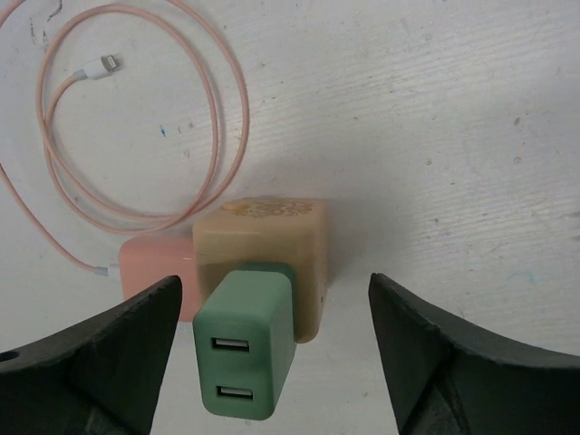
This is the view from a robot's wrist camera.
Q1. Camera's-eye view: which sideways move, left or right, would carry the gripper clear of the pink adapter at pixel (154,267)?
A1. right

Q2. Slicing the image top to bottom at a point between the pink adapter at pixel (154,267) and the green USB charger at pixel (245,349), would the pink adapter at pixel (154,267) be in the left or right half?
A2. left

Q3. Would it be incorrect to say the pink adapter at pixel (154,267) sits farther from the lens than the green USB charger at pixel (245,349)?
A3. no

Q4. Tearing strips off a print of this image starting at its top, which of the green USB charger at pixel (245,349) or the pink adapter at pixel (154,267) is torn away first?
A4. the pink adapter

